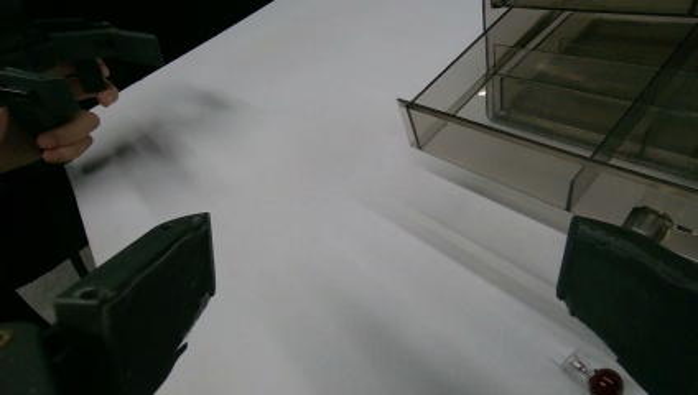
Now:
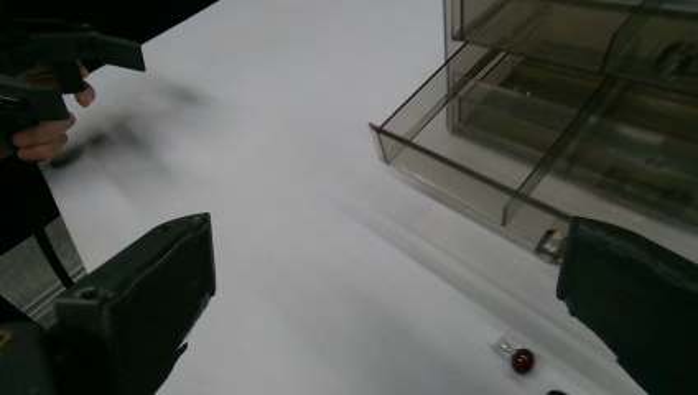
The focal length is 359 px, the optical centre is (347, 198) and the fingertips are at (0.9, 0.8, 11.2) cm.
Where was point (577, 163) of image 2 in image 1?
[651, 144]
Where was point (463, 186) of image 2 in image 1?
[515, 163]
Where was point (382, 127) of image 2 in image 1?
[414, 101]
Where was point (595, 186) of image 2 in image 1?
[678, 169]
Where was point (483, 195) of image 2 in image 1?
[542, 170]
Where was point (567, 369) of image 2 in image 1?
out of view
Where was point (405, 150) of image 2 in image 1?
[444, 128]
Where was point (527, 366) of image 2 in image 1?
[613, 392]
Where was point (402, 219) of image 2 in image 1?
[438, 215]
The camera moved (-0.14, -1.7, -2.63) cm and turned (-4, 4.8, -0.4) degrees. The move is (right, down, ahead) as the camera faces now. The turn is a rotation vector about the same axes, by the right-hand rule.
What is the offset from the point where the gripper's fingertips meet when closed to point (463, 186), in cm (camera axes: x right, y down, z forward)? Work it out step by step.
Same point in image 1: (515, 163)
Lens distortion: small
With the camera's turn undone = (515, 163) rotated by (4, -4.8, 0.4) degrees = (481, 140)
Parallax in y = 140 - 186 = -46 px
Pixels from centre = 140 - 198 = -58 px
Depth = (focal length × move down - pixels from centre × move ahead) / parallax = (359 × (-1.7) - (-58) × (-2.63)) / (-46) = (-610.3 - 152.54) / (-46) = -762.84 / (-46) = 16.6 cm
Right of the camera = (x - centre x) × depth / focal length = (463 - 347) × 16.6 / 359 = 5.4 cm
Down from the camera = (y - centre y) × depth / focal length = (186 - 198) × 16.6 / 359 = -0.6 cm
Offset = (right, down, depth) - fingertips = (5.4, -0.6, 16.6) - (0.9, 0.8, 11.2) = (4.5, -1.4, 5.4) cm
Would closing now pinch that exact spot? no
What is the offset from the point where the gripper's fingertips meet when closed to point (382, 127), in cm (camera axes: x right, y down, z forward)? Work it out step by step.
Same point in image 1: (414, 101)
Lens distortion: small
With the camera's turn undone = (414, 101) rotated by (4, -4.8, 0.4) degrees = (385, 75)
Parallax in y = 75 - 127 = -52 px
Pixels from centre = 75 - 198 = -123 px
Depth = (focal length × move down - pixels from centre × move ahead) / parallax = (359 × (-1.7) - (-123) × (-2.63)) / (-52) = (-610.3 - 323.49) / (-52) = -933.79 / (-52) = 18.0 cm
Right of the camera = (x - centre x) × depth / focal length = (382 - 347) × 18.0 / 359 = 1.8 cm
Down from the camera = (y - centre y) × depth / focal length = (127 - 198) × 18.0 / 359 = -3.6 cm
Offset = (right, down, depth) - fingertips = (1.8, -3.6, 18.0) - (0.9, 0.8, 11.2) = (0.9, -4.4, 6.8) cm
Would closing now pinch that exact spot? no
